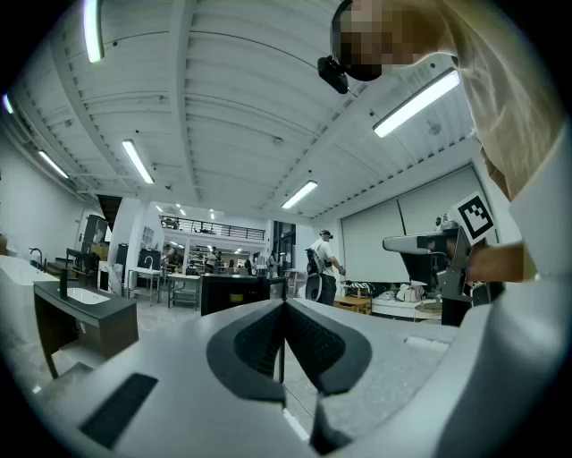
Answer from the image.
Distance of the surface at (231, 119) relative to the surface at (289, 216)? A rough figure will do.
Approximately 3.2 metres
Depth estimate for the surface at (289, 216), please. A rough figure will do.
Approximately 4.3 metres
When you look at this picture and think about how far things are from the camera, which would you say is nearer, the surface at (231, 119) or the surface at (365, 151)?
The surface at (231, 119)
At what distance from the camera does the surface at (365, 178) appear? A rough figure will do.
Approximately 2.5 metres
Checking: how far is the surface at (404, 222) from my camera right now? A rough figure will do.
Approximately 2.2 metres
